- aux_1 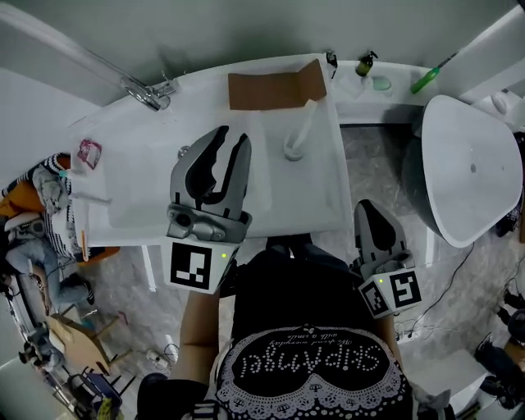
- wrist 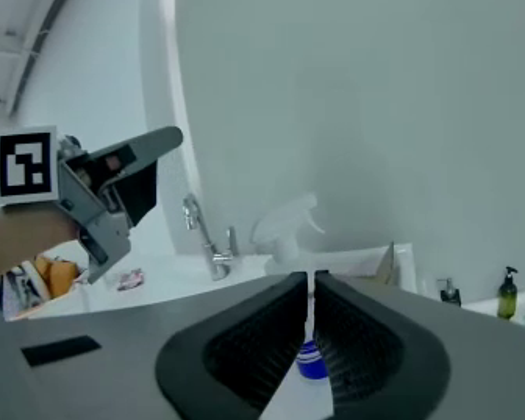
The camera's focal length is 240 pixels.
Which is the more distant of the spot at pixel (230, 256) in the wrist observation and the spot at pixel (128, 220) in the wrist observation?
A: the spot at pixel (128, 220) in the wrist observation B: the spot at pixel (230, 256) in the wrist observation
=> B: the spot at pixel (230, 256) in the wrist observation
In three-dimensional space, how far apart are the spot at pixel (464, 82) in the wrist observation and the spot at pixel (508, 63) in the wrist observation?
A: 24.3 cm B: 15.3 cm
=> B: 15.3 cm
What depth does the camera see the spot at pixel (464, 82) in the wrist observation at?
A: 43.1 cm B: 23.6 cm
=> A: 43.1 cm
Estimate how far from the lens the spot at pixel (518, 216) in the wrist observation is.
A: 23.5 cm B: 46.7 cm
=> B: 46.7 cm
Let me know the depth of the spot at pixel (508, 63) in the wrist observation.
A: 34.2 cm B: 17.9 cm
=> A: 34.2 cm
